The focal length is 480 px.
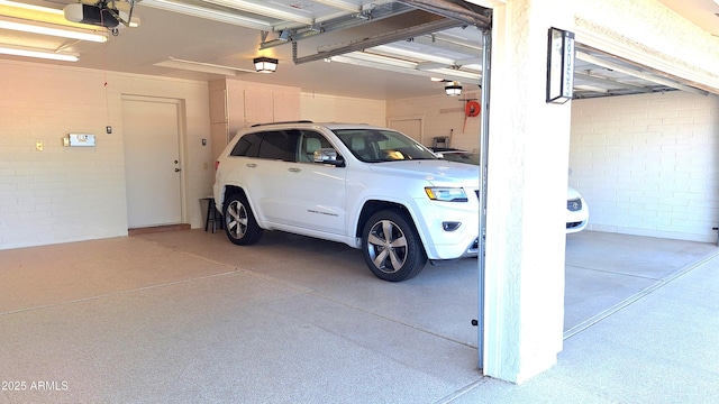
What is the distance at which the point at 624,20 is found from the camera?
11.8 feet

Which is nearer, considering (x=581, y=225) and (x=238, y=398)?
(x=238, y=398)

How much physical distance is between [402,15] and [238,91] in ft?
15.6

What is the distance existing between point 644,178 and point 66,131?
9407 millimetres

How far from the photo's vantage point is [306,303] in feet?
14.9

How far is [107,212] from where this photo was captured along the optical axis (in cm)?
800

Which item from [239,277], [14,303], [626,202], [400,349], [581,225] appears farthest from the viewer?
[626,202]

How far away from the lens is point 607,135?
847 centimetres

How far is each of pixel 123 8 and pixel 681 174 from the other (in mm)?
8154

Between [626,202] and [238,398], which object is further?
[626,202]

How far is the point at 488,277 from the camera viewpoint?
3051 mm

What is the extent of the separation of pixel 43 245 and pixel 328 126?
486cm

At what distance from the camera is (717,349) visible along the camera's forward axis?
3463 millimetres

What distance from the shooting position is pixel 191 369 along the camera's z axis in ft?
10.4

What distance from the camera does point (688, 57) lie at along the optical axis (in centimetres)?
496

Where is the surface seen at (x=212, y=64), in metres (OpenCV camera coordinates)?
(-2.22, -2.08, 7.29)

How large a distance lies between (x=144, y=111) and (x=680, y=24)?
7.98 meters

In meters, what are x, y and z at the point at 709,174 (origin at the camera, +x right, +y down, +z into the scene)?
(5.44, -0.43, 7.48)

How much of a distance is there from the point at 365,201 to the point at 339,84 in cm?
460

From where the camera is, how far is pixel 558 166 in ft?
10.0

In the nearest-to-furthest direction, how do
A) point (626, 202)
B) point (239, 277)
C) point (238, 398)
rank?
point (238, 398) → point (239, 277) → point (626, 202)

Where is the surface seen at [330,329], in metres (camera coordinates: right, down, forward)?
(-0.23, 1.03, 3.89)

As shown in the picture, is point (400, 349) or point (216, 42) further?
point (216, 42)
